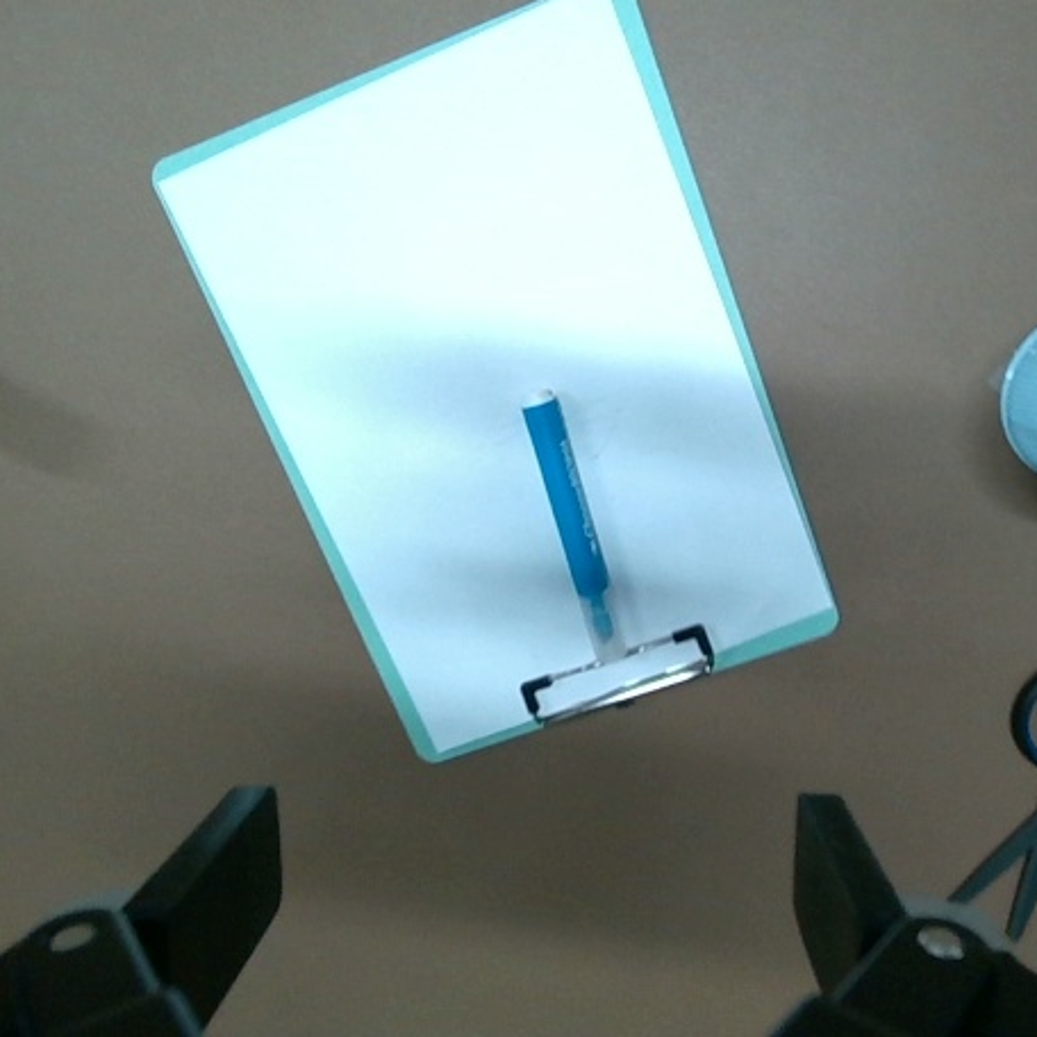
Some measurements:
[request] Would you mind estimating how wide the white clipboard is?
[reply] 0.221 m.
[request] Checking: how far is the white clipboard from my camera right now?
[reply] 0.388 m.
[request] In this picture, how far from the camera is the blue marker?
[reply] 0.401 m.
